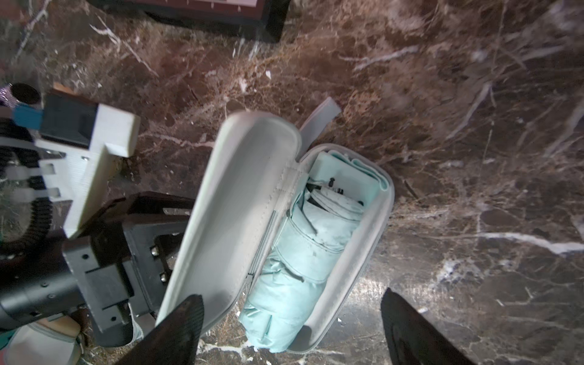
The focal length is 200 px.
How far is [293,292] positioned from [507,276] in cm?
15.9

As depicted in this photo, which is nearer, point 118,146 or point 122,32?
point 118,146

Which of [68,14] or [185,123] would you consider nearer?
[185,123]

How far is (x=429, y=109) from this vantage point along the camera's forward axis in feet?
0.534

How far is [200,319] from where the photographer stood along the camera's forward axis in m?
0.094

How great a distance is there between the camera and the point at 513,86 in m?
0.144

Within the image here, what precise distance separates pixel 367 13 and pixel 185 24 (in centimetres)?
19.8

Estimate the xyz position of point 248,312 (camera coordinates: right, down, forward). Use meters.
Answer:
(-0.032, 0.092, 0.163)

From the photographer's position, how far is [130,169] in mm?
299

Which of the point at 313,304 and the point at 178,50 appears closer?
the point at 313,304

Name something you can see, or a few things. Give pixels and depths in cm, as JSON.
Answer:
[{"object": "mint green umbrella", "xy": [300, 252], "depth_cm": 15.0}]

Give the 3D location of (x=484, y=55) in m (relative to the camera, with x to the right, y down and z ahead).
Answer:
(0.143, -0.090, 0.149)

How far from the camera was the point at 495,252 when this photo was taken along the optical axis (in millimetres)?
153

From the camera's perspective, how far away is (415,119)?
0.166m

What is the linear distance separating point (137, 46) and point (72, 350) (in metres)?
0.478

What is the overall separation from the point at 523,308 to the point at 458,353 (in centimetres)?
15.3

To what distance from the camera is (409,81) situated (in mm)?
167

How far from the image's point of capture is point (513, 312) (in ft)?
0.499
